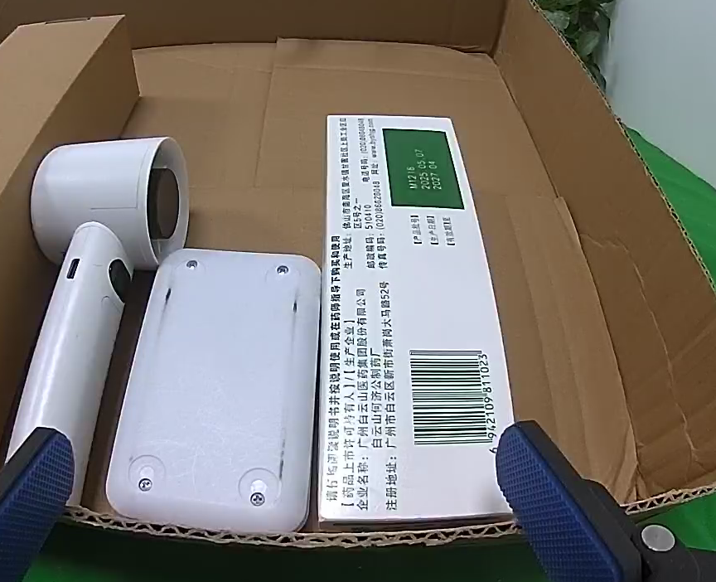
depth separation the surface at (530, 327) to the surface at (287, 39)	13.1 centimeters
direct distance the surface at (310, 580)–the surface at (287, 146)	23.8 centimeters
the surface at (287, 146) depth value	30.0 centimeters
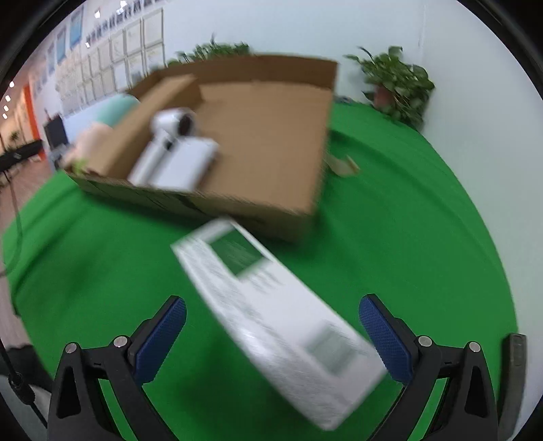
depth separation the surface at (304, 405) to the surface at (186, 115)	17.0 centimeters
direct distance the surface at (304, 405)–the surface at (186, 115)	37.1 centimeters
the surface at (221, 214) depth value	20.1 centimeters
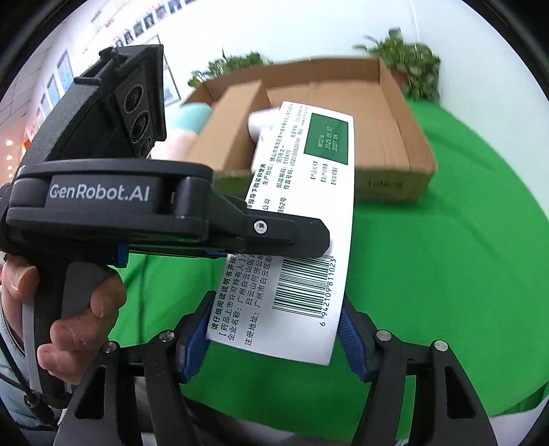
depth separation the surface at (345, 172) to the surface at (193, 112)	24.1 centimeters
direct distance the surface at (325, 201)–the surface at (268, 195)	3.4 centimeters
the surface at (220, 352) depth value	21.1 centimeters
